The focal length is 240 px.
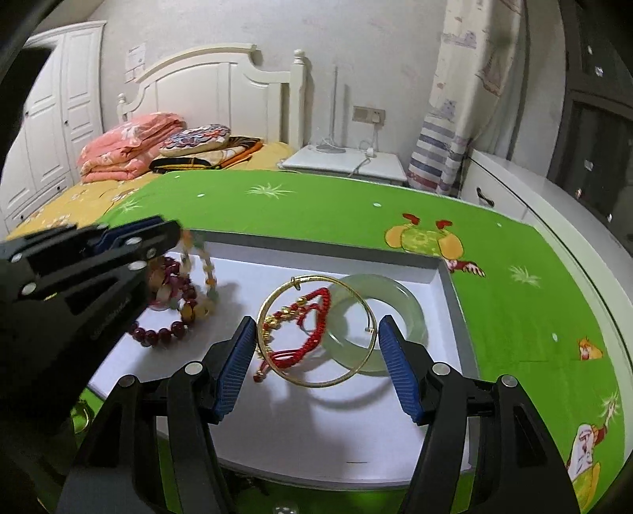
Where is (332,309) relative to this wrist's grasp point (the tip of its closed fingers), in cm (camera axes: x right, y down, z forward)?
(0.9, -0.2, 4.2)

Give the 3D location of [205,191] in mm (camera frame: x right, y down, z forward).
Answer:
(-182, -113, 355)

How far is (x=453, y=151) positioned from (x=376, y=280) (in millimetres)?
751

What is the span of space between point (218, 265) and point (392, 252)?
155 millimetres

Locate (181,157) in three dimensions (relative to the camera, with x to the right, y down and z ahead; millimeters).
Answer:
(-601, -455, 885)

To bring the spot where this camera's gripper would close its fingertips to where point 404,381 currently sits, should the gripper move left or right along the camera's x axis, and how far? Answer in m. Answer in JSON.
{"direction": "right", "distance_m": 0.030}

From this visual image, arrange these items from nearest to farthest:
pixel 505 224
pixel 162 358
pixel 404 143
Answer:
1. pixel 162 358
2. pixel 505 224
3. pixel 404 143

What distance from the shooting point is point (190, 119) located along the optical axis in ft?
3.959

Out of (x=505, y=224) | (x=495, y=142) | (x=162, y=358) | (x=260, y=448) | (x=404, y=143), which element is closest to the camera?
(x=260, y=448)

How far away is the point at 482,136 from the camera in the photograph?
2.003 ft

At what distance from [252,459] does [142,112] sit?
80.24 inches

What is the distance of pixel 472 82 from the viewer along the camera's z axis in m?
0.481

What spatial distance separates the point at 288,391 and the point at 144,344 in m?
0.114

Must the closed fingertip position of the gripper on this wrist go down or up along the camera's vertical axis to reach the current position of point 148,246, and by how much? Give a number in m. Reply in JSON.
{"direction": "up", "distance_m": 0.044}

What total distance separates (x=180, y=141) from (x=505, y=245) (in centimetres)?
119.7

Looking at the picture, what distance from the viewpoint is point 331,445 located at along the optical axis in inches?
4.22

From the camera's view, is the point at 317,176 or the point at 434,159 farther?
the point at 434,159

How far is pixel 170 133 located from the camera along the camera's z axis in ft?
3.610

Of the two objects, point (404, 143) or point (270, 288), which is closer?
point (270, 288)

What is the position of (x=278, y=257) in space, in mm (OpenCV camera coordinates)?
(-35, -3, 212)

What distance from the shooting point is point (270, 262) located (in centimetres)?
21.5

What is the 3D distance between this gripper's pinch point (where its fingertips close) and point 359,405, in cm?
5.5

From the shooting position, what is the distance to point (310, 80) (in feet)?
3.343

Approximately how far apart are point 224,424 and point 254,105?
1422 millimetres

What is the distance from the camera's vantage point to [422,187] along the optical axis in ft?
3.016

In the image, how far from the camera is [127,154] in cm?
88.2
